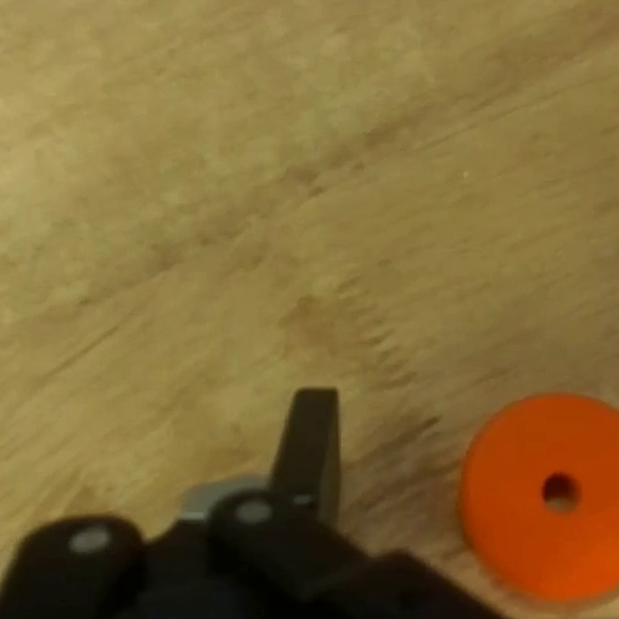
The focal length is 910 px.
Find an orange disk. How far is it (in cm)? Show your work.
Location: (563, 485)
Endpoints: (562, 394), (562, 602)
Size in the image = 602 - 394 = 208 px
Real size ≈ 3.7 cm
Distance = focal length × real size / size in the image = 910 × 3.7 / 208 = 16.2 cm
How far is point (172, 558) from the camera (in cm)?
11.3
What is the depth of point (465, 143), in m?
0.19
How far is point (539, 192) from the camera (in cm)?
19.2
